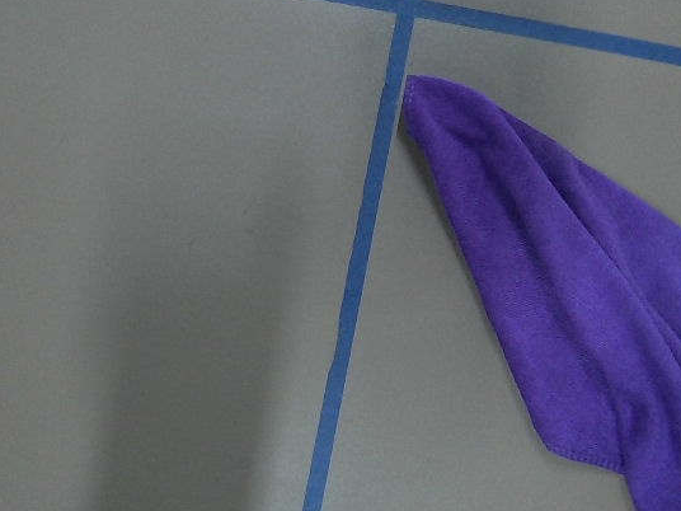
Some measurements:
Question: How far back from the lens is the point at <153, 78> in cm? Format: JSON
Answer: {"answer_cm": 32.5}

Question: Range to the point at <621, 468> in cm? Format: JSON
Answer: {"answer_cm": 31.9}

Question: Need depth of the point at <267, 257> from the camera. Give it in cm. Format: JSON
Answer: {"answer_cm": 32.3}

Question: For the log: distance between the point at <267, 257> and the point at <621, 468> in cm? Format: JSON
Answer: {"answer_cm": 22.6}

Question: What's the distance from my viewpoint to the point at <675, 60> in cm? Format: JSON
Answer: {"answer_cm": 32.3}

